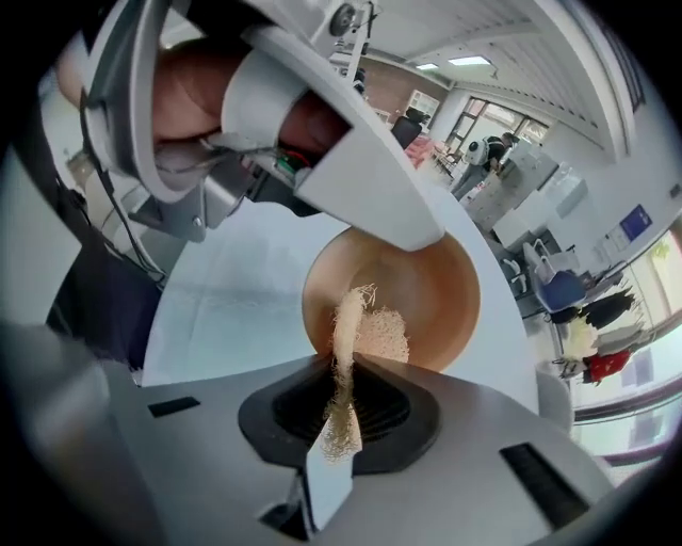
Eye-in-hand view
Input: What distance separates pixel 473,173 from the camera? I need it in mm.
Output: around 2028 mm
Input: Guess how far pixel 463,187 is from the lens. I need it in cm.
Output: around 229.9 cm
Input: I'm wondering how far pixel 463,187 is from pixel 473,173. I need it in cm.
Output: around 31.8 cm
